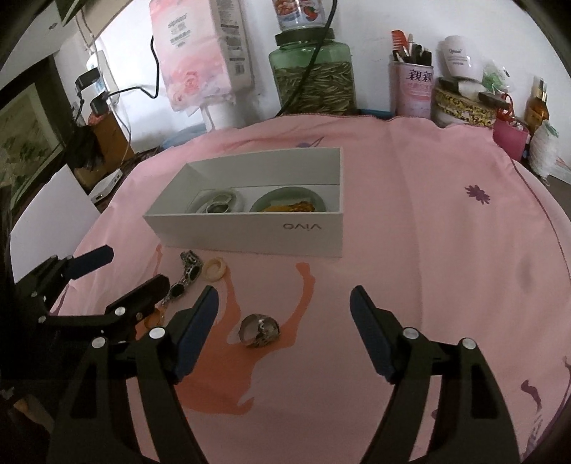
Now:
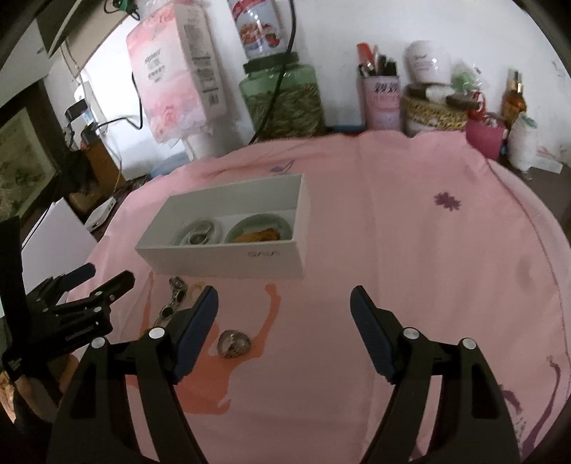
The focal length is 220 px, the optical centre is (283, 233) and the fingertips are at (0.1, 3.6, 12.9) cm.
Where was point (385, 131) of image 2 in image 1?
[417, 118]
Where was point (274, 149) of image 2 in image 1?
[302, 124]
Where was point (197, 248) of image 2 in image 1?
[218, 217]
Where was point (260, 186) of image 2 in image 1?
[290, 156]
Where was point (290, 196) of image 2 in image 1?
[324, 169]
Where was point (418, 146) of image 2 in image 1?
[449, 137]
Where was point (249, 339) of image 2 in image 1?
[278, 326]
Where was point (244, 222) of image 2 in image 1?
[271, 195]
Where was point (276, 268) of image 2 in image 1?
[311, 245]
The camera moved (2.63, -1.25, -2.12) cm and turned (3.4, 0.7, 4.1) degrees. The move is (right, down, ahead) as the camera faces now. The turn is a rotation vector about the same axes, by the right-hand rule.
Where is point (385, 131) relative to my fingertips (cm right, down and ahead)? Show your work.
Match in image 1: (417, 118)
Lens distortion: too large to triangulate
Estimated depth ≈ 26.6 cm
Right of the camera ≈ 14.6 cm
Down from the camera ≈ -14.6 cm
From the fingertips = (right, down, depth) - fingertips = (14.6, -14.6, 26.6) - (0.1, 3.6, 12.9) = (14.5, -18.2, 13.7) cm
Would the fingertips close on that exact spot? no
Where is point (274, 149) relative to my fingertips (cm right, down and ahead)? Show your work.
Match in image 1: (302, 124)
Lens distortion: too large to triangulate
Estimated depth ≈ 28.9 cm
Right of the camera ≈ -1.3 cm
Down from the camera ≈ -11.6 cm
From the fingertips = (right, down, depth) - fingertips = (-1.3, -11.6, 28.9) - (0.1, 3.6, 12.9) = (-1.4, -15.2, 16.0) cm
Would the fingertips close on that exact spot? no
